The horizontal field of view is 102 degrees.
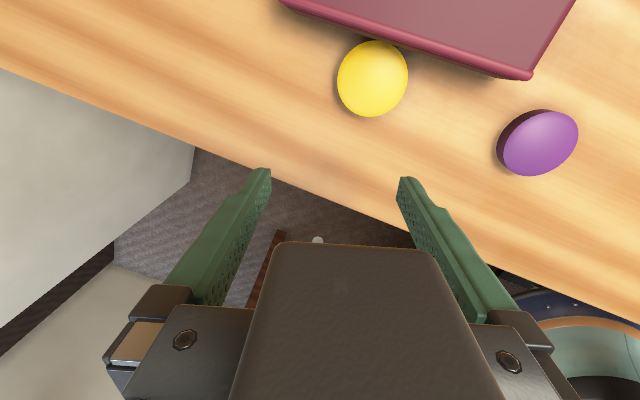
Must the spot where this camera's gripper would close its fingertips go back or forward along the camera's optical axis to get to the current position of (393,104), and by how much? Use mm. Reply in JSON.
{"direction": "forward", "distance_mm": 49}

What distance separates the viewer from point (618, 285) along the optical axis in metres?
0.30

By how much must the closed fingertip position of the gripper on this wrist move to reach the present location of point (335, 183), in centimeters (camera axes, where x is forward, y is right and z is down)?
(10.4, 0.7, -0.7)

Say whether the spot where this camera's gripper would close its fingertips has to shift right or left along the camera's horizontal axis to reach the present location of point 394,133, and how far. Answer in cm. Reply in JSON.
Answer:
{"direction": "right", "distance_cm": 6.0}

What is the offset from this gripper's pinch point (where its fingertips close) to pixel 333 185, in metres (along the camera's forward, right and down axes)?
(0.105, 0.005, -0.005)

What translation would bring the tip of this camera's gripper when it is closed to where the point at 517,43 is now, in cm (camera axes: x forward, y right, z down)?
(0.0, 11.8, -9.0)

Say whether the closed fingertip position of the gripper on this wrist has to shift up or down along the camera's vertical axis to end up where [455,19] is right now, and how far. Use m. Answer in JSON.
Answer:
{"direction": "up", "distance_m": 0.104}

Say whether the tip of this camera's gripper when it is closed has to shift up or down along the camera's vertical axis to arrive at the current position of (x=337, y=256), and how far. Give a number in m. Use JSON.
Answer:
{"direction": "down", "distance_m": 0.020}

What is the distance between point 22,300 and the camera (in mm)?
548

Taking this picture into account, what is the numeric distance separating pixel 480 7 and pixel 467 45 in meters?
0.02

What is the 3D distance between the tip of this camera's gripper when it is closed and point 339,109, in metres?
0.10

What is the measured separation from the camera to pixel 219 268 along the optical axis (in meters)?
0.09

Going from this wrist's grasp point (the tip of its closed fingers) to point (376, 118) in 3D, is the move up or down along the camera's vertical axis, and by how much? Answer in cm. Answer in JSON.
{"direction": "up", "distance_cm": 6.3}

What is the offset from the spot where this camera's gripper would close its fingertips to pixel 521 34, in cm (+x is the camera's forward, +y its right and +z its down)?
(-0.2, 11.8, -9.5)

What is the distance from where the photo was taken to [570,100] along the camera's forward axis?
21.6 centimetres

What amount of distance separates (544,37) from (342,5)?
129mm

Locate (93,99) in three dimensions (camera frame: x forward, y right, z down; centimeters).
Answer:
(25.4, -21.9, -9.7)

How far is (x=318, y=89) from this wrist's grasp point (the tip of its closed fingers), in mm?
107

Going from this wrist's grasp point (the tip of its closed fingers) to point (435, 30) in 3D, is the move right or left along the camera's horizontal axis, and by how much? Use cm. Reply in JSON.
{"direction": "right", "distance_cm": 6.5}
